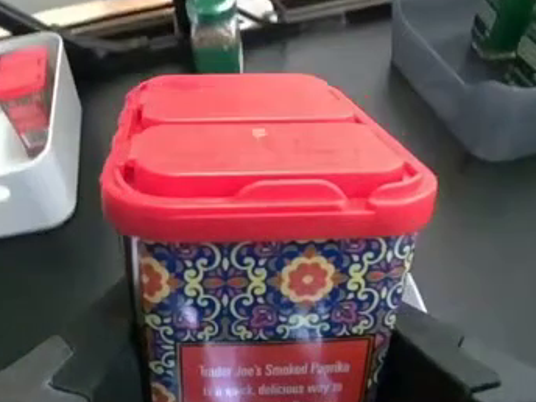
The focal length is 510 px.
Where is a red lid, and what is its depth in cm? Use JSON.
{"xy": [285, 170], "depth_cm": 6.9}
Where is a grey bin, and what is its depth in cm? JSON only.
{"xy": [510, 120], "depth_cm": 38.6}
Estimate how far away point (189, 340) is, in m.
0.075
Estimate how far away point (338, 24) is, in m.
0.574
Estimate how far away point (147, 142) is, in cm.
7.8
